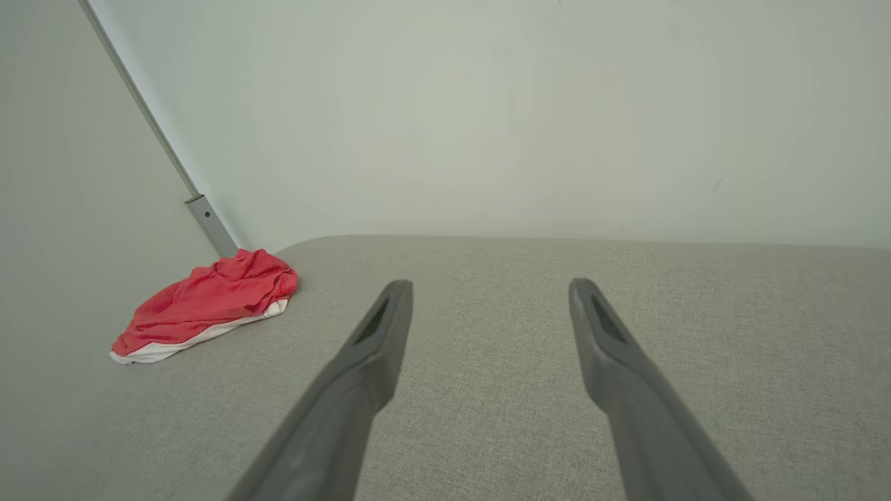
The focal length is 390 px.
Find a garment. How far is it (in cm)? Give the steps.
Position in the image: (207, 305)
Edges: (118, 337), (292, 268)
Size in pixels = √((292 - 118)² + (337 - 268)²) = 187 px
Actual size ≈ 21.0 cm
Distance = focal length × actual size / size in pixels = 390 × 21.0 / 187 = 43.8 cm
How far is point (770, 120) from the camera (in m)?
0.430
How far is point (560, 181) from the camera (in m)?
0.567
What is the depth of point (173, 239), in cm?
85.9
